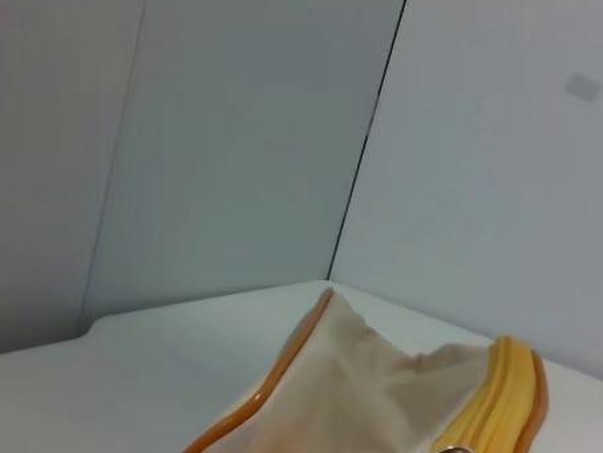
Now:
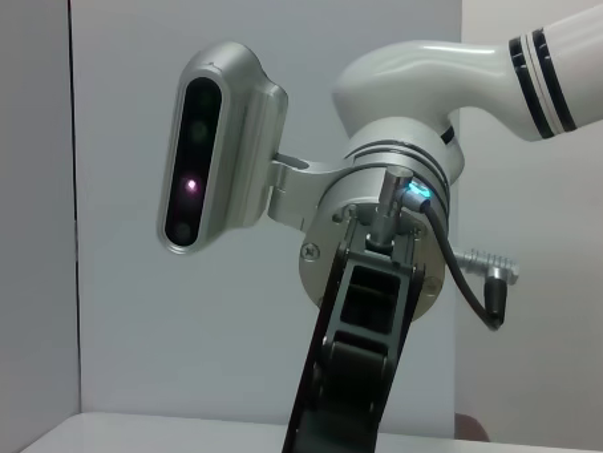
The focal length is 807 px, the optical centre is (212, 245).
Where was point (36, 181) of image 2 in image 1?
[356, 43]
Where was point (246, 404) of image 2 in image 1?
[494, 320]
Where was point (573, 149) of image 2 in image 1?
out of view
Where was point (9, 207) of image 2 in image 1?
[326, 58]
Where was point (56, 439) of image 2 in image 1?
[302, 289]
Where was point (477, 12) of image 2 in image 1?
out of view
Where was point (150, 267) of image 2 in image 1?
[438, 160]
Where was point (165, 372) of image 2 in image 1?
[420, 266]
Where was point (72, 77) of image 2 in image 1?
out of view
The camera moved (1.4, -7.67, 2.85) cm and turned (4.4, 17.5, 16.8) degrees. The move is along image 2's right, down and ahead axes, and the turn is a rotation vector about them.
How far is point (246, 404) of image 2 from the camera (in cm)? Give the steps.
In image 1: (494, 320)
Lens distortion: small
With the camera's turn undone = (494, 320) rotated by (-4.4, -17.5, -16.8) degrees = (259, 331)
Parallax in y = 331 − 404 = -73 px
Pixels from centre = 331 − 245 = 86 px
Depth = (focal length × move down − pixels from centre × move ahead) / parallax = (807 × (-7.67) − 86 × 2.85) / (-73) = (-6189.69 − 245.1) / (-73) = -6434.79 / (-73) = 88.1 cm
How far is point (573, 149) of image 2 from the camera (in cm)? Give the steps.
In image 1: out of view, so can't triangulate
Depth by eye ≈ 145.1 cm
